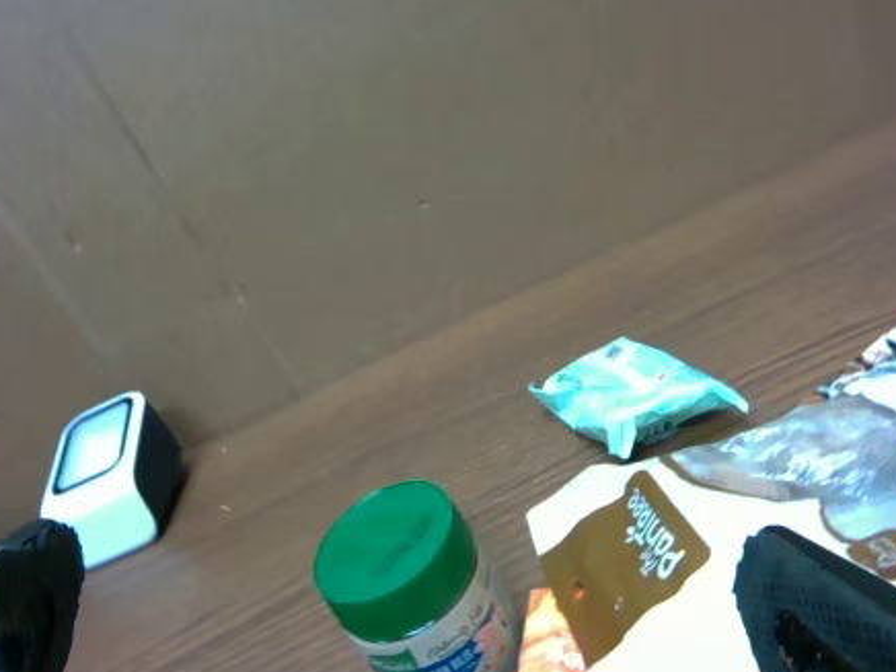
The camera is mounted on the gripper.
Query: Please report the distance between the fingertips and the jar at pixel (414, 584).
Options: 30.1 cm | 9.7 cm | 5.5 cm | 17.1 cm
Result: 17.1 cm
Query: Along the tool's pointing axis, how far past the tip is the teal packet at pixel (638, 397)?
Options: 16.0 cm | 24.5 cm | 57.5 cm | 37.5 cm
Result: 24.5 cm
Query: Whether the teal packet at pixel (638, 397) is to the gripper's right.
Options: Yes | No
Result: Yes
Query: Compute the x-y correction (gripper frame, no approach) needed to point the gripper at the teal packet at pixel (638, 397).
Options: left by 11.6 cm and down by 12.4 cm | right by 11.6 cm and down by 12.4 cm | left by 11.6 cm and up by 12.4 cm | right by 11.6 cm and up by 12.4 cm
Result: right by 11.6 cm and down by 12.4 cm
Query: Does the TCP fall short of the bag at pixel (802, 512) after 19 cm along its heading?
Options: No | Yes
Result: No
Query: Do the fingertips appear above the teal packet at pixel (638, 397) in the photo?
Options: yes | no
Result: no
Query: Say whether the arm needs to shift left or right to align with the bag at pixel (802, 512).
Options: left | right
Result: right
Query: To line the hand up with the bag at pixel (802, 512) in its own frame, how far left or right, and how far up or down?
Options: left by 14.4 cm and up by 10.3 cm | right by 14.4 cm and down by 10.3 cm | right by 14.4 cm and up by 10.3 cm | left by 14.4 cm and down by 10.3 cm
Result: right by 14.4 cm and down by 10.3 cm
